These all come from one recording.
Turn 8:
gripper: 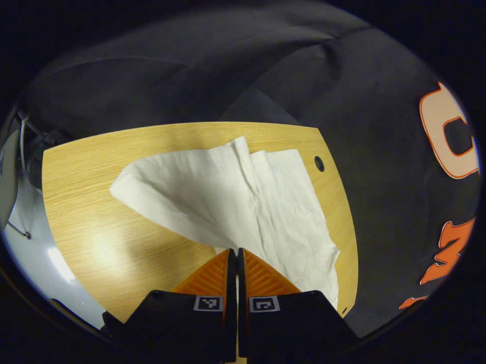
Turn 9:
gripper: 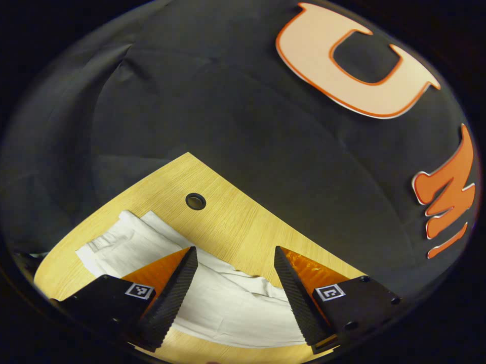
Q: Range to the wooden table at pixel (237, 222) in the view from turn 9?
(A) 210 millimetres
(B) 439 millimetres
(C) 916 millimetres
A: B
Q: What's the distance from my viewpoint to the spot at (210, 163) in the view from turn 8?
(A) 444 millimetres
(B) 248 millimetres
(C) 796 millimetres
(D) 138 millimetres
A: B
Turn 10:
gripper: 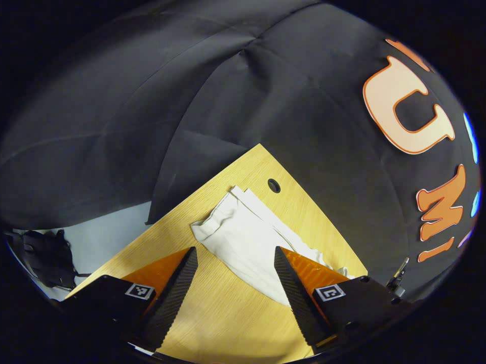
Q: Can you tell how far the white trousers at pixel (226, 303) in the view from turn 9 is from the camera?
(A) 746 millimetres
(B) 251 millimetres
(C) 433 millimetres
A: B
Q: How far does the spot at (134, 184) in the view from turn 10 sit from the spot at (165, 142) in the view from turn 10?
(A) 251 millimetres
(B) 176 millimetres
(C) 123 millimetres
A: A
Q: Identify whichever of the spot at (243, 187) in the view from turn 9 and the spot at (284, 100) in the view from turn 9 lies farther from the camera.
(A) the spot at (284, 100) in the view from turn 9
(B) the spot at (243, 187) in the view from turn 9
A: B
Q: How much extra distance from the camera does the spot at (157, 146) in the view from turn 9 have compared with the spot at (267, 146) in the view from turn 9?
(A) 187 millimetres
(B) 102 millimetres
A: B
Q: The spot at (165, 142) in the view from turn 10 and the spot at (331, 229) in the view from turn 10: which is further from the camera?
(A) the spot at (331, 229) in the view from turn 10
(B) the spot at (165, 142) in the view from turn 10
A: A
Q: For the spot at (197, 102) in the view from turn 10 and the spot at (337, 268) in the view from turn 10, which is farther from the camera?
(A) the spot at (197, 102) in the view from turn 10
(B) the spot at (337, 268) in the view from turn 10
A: B
